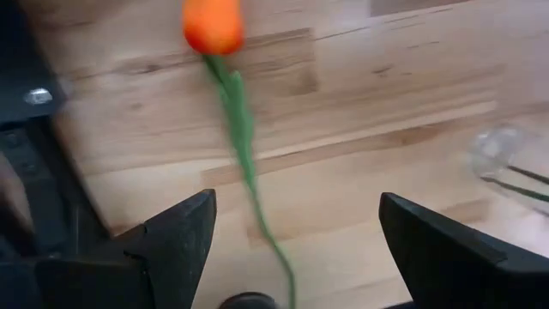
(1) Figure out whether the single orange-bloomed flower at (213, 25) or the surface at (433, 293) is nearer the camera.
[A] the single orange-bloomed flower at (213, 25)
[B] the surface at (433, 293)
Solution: B
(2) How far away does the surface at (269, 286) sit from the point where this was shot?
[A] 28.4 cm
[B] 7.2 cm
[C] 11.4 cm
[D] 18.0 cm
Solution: A
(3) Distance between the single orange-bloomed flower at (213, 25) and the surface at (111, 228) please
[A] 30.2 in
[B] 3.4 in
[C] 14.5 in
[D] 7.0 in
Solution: D
